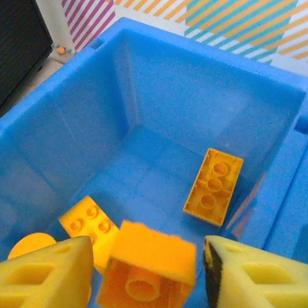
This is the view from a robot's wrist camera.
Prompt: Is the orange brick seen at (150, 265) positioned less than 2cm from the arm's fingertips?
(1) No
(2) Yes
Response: (2) Yes

